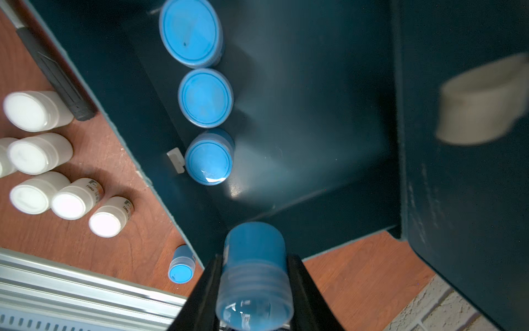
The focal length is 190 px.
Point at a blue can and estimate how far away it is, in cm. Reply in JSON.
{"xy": [190, 22], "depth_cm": 10.2}
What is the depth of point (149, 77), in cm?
14.2
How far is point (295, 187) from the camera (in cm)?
18.4
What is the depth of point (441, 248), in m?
0.092
